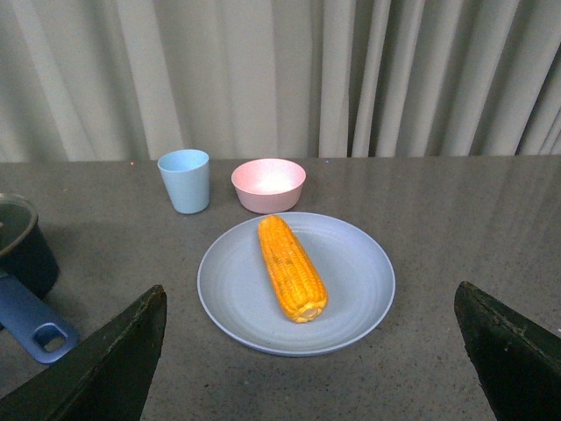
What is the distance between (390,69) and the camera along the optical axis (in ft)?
2.046

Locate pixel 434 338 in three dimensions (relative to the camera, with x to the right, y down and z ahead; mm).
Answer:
(158, 127, 357)

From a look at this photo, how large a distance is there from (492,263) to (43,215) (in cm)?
66.8

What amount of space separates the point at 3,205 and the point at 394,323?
1.623 feet

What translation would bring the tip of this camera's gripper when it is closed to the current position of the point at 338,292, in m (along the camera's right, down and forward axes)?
(0.059, 0.067, 0.301)

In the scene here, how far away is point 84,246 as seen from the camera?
48.6cm

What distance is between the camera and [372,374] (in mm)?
324

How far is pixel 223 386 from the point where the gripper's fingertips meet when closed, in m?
0.261

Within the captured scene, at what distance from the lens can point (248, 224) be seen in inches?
18.75

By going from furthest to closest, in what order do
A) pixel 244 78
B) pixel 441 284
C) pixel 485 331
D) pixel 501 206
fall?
pixel 244 78 → pixel 501 206 → pixel 441 284 → pixel 485 331

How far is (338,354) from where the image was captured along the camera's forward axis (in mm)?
341

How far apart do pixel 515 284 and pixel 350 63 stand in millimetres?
427

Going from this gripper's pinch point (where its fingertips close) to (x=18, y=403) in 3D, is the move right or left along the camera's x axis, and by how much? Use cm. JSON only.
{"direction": "left", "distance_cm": 5.3}

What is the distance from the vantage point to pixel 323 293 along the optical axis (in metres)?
0.356

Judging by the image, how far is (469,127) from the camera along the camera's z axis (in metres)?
0.689

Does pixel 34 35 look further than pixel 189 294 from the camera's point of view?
Yes

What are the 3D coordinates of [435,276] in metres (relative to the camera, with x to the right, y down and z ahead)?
(0.192, 0.077, 0.432)

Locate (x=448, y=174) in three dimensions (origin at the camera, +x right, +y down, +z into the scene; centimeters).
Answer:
(31.8, -7.5, 66.0)

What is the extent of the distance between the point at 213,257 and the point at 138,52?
1.336 ft

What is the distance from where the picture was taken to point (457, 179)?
2.120 ft

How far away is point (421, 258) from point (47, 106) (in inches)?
28.45

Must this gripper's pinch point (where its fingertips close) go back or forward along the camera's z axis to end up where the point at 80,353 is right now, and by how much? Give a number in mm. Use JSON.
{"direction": "back", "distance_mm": 29}

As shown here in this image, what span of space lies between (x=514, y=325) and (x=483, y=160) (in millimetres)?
747

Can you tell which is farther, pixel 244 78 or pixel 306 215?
pixel 244 78

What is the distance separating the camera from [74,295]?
1.346 feet

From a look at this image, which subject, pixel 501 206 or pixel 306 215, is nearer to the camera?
pixel 306 215

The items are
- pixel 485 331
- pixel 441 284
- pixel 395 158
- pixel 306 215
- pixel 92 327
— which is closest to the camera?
pixel 485 331
